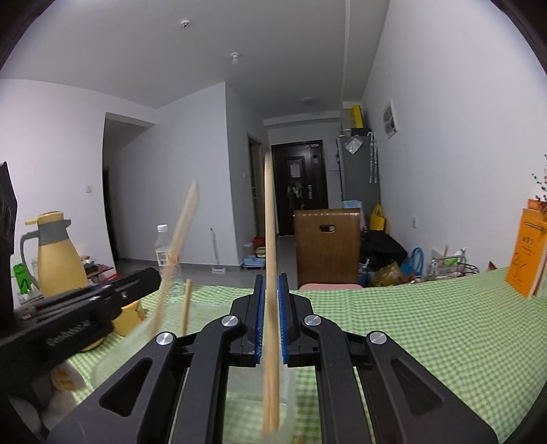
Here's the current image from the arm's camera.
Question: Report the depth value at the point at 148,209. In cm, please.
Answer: 308.3 centimetres.

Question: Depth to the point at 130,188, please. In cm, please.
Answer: 314.1 centimetres.

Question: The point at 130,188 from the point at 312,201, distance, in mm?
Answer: 3762 millimetres.

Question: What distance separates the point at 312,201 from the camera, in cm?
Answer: 462.9 centimetres.

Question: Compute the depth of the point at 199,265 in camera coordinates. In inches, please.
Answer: 118.0 inches.

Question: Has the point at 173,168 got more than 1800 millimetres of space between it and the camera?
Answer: Yep.

